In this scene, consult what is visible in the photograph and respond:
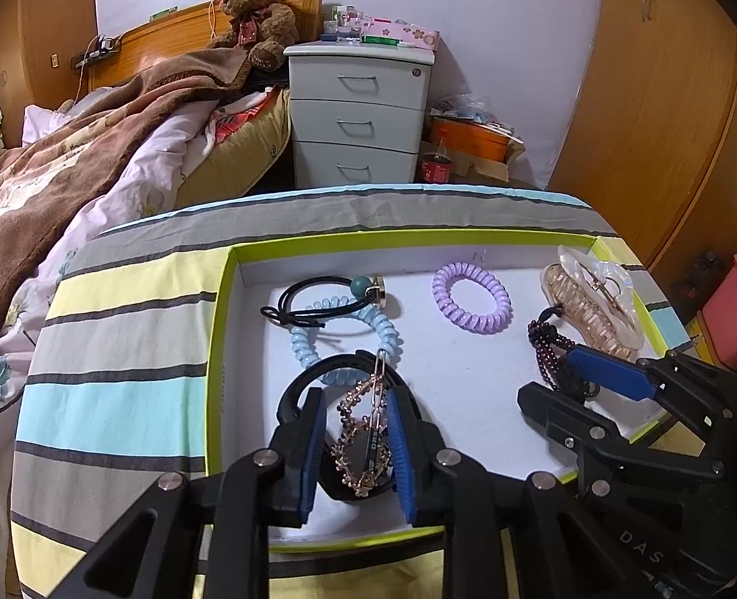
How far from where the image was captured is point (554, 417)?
114 millimetres

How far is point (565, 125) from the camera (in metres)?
1.01

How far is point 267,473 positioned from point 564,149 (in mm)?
1474

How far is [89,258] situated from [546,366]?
35.9 centimetres

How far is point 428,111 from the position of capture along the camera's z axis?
3.389ft

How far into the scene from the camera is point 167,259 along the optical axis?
0.664 ft

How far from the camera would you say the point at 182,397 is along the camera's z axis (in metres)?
0.14

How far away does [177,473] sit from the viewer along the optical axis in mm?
63

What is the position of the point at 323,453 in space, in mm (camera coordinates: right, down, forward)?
(-17, 59, 111)

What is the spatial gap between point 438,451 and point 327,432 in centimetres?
6.8

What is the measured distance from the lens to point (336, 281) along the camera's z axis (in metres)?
0.20

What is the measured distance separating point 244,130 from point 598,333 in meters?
0.83

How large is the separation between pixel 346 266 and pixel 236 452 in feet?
0.40

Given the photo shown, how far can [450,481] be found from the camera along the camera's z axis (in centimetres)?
6.9

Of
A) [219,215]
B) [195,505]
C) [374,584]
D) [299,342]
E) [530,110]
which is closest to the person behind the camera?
[195,505]

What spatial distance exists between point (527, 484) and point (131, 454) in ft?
0.56

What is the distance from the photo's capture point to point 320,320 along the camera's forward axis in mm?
173

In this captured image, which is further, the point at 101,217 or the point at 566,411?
the point at 101,217

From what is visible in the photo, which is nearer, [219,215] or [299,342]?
[299,342]

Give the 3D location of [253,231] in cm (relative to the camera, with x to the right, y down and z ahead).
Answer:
(-8.6, -5.3, 22.7)

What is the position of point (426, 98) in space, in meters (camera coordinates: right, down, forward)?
(0.162, -0.549, 0.733)

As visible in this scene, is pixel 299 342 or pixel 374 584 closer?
pixel 374 584

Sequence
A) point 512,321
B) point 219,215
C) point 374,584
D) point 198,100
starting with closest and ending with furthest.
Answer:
point 374,584
point 512,321
point 219,215
point 198,100
